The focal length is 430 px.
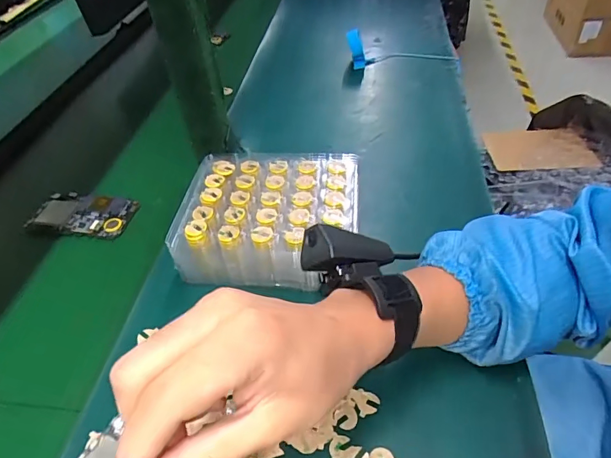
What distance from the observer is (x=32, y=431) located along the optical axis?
0.35m

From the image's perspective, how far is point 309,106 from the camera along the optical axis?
2.230 feet

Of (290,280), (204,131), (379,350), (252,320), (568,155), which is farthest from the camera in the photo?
(568,155)

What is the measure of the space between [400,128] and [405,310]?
1.346 ft

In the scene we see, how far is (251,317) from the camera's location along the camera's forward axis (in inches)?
7.48

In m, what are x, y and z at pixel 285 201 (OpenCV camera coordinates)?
(-0.020, -0.026, 0.422)

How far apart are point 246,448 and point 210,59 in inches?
15.26

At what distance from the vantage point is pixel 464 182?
21.89 inches

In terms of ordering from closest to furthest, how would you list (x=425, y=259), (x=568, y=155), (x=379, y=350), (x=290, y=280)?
(x=379, y=350) → (x=425, y=259) → (x=290, y=280) → (x=568, y=155)

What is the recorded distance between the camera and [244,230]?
39.8 cm

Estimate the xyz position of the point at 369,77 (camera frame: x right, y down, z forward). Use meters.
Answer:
(0.105, -0.251, 0.716)

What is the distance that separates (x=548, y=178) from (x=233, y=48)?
1122 mm

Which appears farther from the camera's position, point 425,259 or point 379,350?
point 425,259

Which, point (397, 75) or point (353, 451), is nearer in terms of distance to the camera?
point (353, 451)

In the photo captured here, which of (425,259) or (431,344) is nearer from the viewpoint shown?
(431,344)

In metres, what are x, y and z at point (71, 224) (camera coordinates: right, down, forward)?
(-0.281, -0.005, 0.520)

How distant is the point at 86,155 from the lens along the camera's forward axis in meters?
1.02

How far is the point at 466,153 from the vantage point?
59.9cm

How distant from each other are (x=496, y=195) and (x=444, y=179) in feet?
0.46

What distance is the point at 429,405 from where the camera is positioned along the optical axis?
0.33 m

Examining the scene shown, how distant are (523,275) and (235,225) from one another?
0.25 metres

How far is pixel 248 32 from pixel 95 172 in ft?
2.20

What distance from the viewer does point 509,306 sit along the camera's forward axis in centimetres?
30.6
